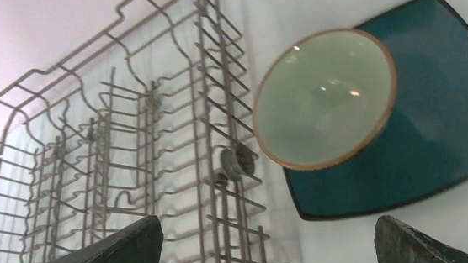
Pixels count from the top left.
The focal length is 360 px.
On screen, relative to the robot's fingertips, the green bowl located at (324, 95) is higher.
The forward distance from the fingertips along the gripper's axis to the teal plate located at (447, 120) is 132 mm.
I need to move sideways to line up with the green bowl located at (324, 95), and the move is 50 mm to the right.
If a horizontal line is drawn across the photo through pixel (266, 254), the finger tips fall above it.
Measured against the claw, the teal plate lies right.
